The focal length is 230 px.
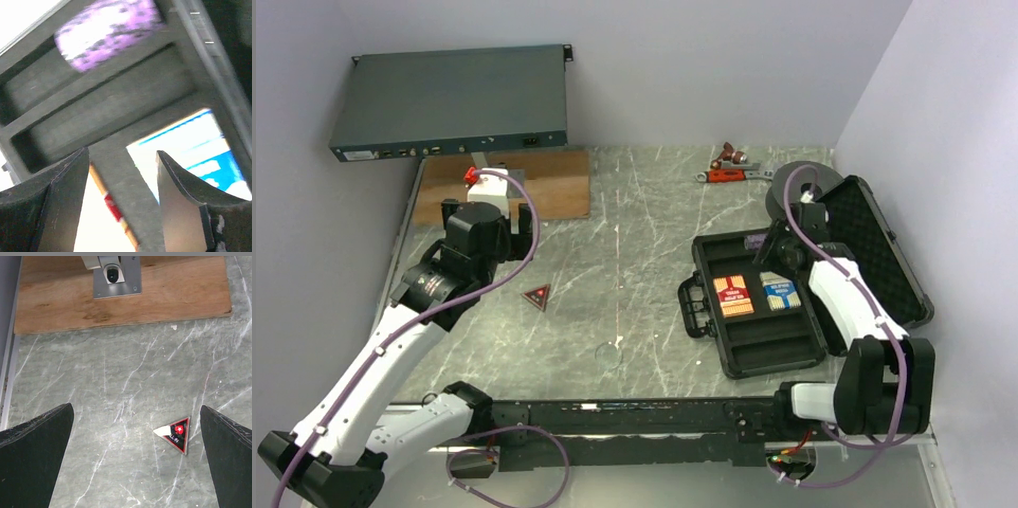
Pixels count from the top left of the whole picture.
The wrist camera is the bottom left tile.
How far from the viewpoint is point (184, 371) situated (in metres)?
0.409

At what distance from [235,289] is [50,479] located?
46.4cm

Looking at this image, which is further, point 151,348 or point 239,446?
point 151,348

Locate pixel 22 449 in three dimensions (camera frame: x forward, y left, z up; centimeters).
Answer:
(9.3, 4.1, -2.7)

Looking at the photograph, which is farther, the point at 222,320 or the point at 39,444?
the point at 222,320

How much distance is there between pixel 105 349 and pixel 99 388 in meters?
0.079

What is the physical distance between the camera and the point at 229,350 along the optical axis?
0.402 metres

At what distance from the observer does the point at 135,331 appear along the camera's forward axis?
1.472ft

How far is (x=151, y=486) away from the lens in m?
0.372

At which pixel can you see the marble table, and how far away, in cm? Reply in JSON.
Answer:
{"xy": [248, 376], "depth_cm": 38.3}

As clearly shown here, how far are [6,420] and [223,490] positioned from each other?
1.505 ft

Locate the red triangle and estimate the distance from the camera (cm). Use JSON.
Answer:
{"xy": [176, 434], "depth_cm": 37.8}

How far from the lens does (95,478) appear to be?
0.394 m

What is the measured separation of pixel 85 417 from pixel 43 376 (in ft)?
0.402

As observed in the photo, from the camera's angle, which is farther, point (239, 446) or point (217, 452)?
point (217, 452)

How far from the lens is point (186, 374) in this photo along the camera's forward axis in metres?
0.407

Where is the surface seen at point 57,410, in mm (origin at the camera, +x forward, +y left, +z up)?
(133, 39, -16)

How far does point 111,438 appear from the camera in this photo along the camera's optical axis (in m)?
0.406

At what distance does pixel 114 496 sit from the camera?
1.248 feet
